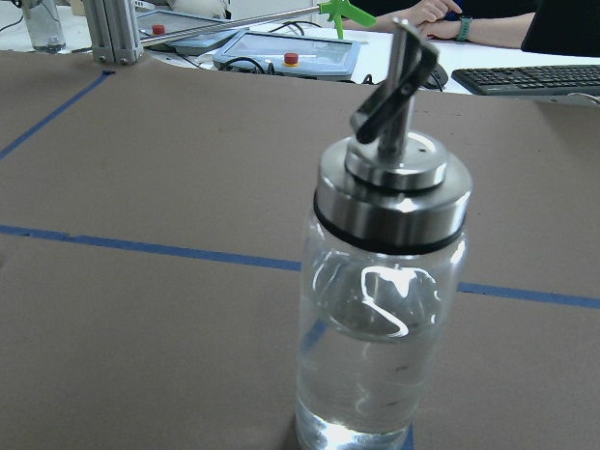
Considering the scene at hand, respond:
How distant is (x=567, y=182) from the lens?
472mm

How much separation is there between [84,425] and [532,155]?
0.506 m

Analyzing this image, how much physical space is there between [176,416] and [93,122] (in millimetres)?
396

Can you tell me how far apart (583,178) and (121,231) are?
469mm

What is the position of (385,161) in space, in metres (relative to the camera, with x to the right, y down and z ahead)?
(0.027, -0.020, 0.138)

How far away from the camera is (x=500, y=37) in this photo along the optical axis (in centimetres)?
120.1

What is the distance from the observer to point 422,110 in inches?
23.53

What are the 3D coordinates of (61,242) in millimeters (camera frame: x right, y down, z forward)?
(-191, 14, 357)

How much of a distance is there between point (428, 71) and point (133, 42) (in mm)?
625

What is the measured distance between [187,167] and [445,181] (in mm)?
355

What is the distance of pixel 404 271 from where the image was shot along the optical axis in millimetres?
144

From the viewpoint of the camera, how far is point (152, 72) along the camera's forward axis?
651mm

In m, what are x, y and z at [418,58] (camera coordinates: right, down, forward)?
(0.033, -0.046, 0.123)

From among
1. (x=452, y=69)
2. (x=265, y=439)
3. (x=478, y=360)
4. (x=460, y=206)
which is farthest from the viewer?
(x=452, y=69)

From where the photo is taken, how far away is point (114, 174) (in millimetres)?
440

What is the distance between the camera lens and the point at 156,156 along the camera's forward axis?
468 millimetres

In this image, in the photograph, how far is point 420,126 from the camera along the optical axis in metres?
0.560

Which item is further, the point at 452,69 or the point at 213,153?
the point at 452,69

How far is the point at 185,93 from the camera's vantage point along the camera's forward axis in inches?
23.74

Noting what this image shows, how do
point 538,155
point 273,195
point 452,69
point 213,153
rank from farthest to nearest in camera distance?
point 452,69, point 538,155, point 213,153, point 273,195

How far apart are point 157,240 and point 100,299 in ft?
0.228

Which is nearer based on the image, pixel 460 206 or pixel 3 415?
pixel 460 206
